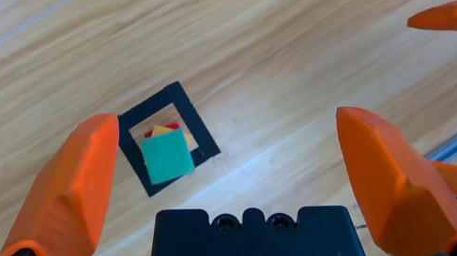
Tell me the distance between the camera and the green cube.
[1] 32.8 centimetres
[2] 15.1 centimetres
1
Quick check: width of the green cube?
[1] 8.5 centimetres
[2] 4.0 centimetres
2
